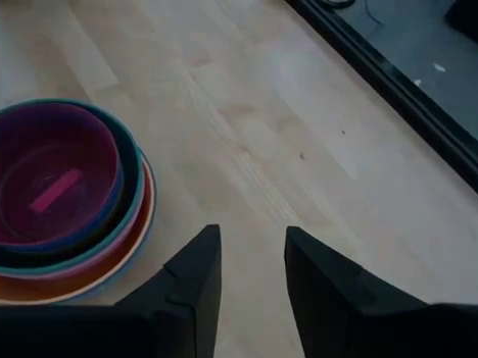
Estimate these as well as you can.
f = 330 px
Advance the TCP 0.1 m along its approach direction: would it remain short of the magenta bowl at (36, 177)?
yes

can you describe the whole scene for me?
a set of nested round bowls in different colors, with a purple one innermost, sits at the left on a light wood surface. two dark gripper fingers reach in from the bottom with nothing between them. a dark edge runs across the top right corner, with a greyish area beyond it.

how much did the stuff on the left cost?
can't tell from a photo

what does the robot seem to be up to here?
maybe handling or stacking bowls

How far left or right should I steer the arm to line up with the magenta bowl at (36, 177), in metres?
left 0.167

